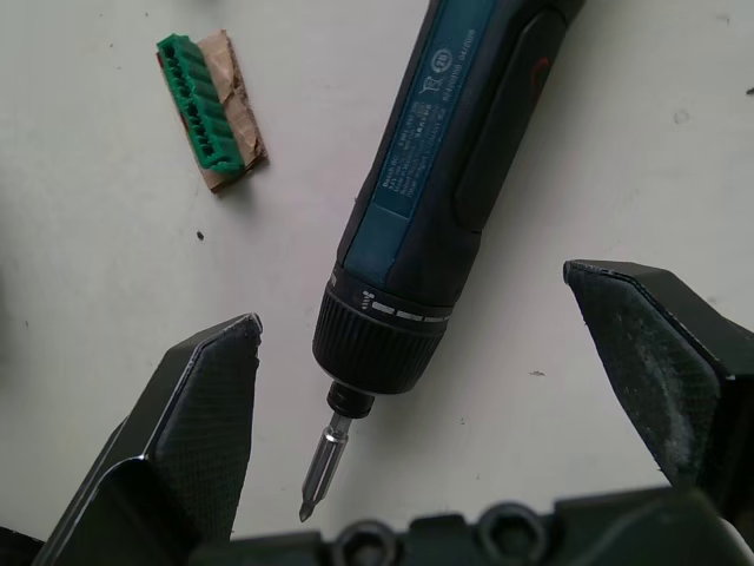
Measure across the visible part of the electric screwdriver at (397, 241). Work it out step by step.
Real span ≈ 3.6 cm
Edge pixels: (349, 221), (469, 271)
Span in pixels = √((469 - 349)² + (271 - 221)²) = 130 px
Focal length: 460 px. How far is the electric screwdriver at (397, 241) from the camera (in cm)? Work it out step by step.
Depth = focal length × real span / span in pixels = 460 × 3.6 / 130 = 12.7 cm
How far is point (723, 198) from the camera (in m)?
0.13
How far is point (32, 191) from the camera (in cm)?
18.8
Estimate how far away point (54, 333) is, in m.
0.20
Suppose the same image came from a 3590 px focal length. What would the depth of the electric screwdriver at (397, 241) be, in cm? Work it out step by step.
Depth = focal length × real span / span in pixels = 3590 × 3.6 / 130 = 99.4 cm
